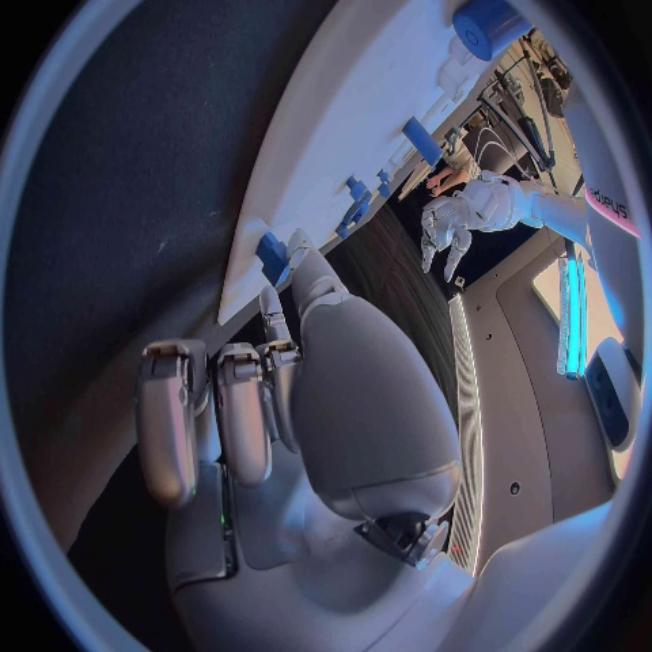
<question>I'd like to know the distance between the surface at [209, 264] and the surface at [425, 280]. Give it in millimetres. Roughly is fine. Tell me briefly.</question>
<answer>2362 millimetres</answer>
<question>Determine the distance from the surface at [429, 146] to the surface at [448, 203]. Give it in millimetres. Roughly is fine. Tell me briefly.</question>
<answer>Close to 288 millimetres.</answer>
<question>Can you measure the surface at [482, 284] to the surface at [420, 287], in millimetres? Roughly is fine. Answer in a sentence.</question>
<answer>I get 1509 millimetres.</answer>
